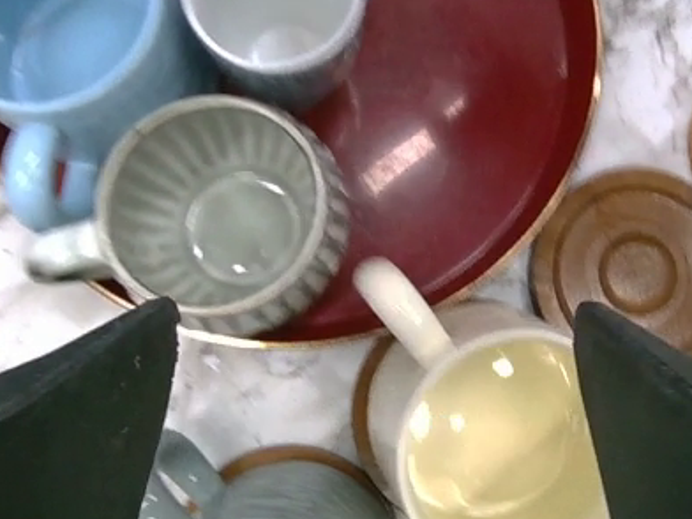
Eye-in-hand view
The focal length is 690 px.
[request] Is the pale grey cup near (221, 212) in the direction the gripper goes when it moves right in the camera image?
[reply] no
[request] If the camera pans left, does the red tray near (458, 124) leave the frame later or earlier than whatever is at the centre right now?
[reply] earlier
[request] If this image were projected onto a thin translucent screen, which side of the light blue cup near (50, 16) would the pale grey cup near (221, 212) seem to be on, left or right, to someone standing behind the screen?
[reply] left
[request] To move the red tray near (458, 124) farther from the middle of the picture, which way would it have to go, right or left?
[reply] right
